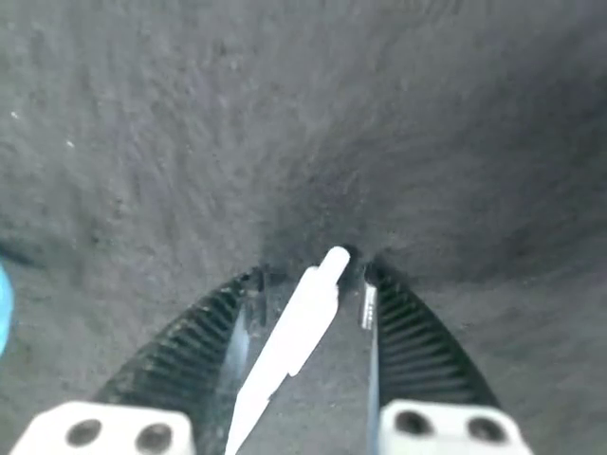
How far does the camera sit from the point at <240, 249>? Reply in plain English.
The camera is 11.8 cm from the point at <240, 249>.

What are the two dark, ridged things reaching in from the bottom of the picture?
The gripper's fingers

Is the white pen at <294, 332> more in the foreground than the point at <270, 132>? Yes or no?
no

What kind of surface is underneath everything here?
It is a dark grey, slightly worn-looking surface with a few light specks.

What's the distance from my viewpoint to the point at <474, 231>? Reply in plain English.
I'd estimate 10.8 cm.

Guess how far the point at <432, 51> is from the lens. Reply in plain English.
Roughly 8.4 cm.

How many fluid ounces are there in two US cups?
16 fluid ounces

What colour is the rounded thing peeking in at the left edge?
Light blue

